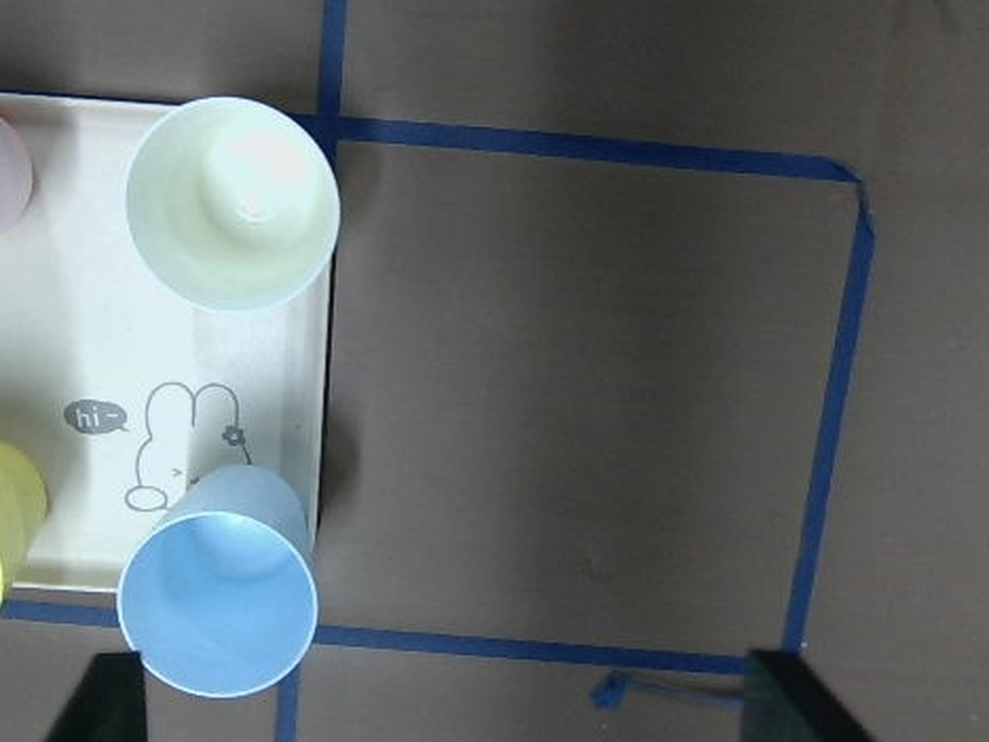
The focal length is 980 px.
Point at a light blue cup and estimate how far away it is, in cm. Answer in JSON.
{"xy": [218, 609], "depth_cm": 43.1}
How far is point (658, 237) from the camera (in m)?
0.432
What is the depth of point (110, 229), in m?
0.430
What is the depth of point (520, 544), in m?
0.461
